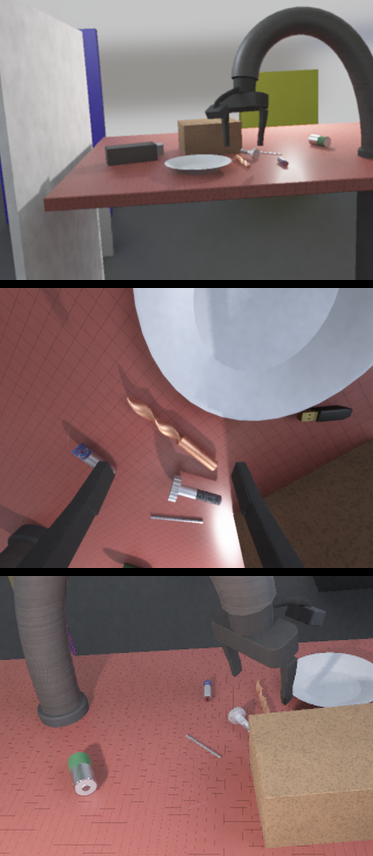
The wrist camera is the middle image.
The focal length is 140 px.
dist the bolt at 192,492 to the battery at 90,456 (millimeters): 122
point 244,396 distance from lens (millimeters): 115
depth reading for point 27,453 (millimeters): 181
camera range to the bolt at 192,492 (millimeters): 159
